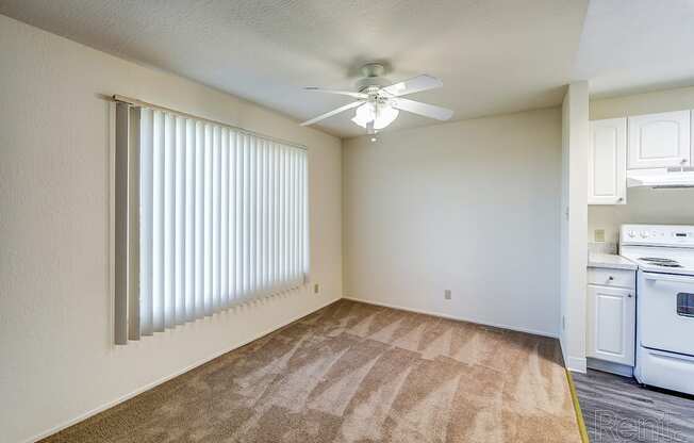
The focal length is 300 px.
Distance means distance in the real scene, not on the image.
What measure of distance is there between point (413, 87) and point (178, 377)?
2.84 metres

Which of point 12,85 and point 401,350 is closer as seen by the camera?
point 12,85

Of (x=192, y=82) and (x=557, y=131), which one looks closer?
(x=192, y=82)

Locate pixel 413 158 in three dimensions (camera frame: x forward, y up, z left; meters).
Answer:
(4.11, 0.85, -0.90)

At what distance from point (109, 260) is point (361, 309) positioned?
2962 millimetres

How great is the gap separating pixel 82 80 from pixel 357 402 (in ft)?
9.40

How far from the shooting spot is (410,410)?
6.86 feet

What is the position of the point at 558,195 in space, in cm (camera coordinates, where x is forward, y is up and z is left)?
(325, 28, -225)

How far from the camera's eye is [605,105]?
294 cm

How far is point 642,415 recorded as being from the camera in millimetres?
2029

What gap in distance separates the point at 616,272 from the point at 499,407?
1514 millimetres

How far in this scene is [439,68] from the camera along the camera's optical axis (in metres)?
2.34

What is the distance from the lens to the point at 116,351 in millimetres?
2162

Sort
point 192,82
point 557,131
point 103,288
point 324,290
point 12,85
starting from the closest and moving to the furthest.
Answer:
point 12,85
point 103,288
point 192,82
point 557,131
point 324,290

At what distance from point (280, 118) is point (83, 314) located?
8.32 feet

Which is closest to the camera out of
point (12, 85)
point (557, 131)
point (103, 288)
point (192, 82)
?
point (12, 85)

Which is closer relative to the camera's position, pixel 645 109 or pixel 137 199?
pixel 137 199

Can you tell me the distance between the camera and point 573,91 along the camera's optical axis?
258cm

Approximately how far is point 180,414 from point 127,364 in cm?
57

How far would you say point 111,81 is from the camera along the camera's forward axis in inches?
83.9

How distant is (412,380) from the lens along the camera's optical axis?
8.04ft

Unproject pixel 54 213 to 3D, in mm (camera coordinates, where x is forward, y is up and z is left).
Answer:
(1903, 50, 1825)

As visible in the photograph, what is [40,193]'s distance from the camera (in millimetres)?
1849
